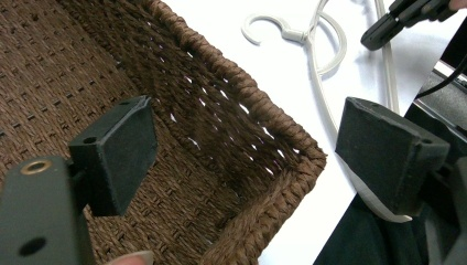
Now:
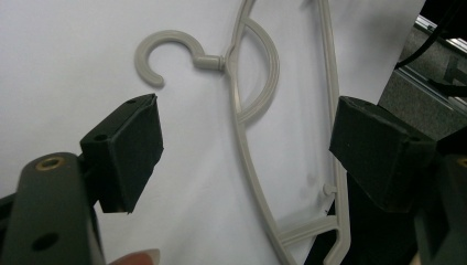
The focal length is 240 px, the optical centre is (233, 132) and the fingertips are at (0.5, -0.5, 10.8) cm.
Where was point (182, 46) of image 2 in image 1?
[273, 23]
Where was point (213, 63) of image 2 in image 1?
[297, 35]
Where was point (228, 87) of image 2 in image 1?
[308, 53]
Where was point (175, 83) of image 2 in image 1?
[269, 44]
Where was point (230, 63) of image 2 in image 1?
[310, 37]
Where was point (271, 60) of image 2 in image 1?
[341, 41]
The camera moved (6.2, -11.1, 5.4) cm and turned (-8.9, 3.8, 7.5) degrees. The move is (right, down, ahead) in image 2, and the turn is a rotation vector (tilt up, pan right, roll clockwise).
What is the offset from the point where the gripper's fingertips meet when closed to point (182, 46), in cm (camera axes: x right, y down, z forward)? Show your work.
In image 1: (273, 23)
Lens distortion: small
Corrected for the turn = (273, 23) rotated by (8.9, -3.8, -7.5) degrees = (241, -28)
Disparity in y = -28 - 46 = -74 px
Pixels from centre = -28 - 132 = -160 px
Depth = (focal length × move down - pixels from centre × move ahead) / disparity = (240 × (-11.1) - (-160) × 5.4) / (-74) = (-2664 - (-864)) / (-74) = -1800 / (-74) = 24.3 cm
Right of the camera = (x - centre x) × depth / focal length = (182 - 233) × 24.3 / 240 = -5.2 cm
Down from the camera = (y - centre y) × depth / focal length = (46 - 132) × 24.3 / 240 = -8.7 cm
From the fingertips = (right, down, depth) - fingertips = (-5.2, -8.7, 24.3) - (0.5, -0.5, 10.8) = (-5.7, -8.2, 13.5) cm
Between the fingers? no
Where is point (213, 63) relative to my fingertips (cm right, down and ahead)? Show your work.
In image 1: (297, 35)
Lens distortion: small
Corrected for the turn = (297, 35) rotated by (8.9, -3.8, -7.5) degrees = (268, -17)
Disparity in y = -17 - 63 = -80 px
Pixels from centre = -17 - 132 = -149 px
Depth = (focal length × move down - pixels from centre × move ahead) / disparity = (240 × (-11.1) - (-149) × 5.4) / (-80) = (-2664 - (-804.6)) / (-80) = -1859.4 / (-80) = 23.2 cm
Right of the camera = (x - centre x) × depth / focal length = (213 - 233) × 23.2 / 240 = -1.9 cm
Down from the camera = (y - centre y) × depth / focal length = (63 - 132) × 23.2 / 240 = -6.7 cm
From the fingertips = (right, down, depth) - fingertips = (-1.9, -6.7, 23.2) - (0.5, -0.5, 10.8) = (-2.4, -6.2, 12.4) cm
Between the fingers? no
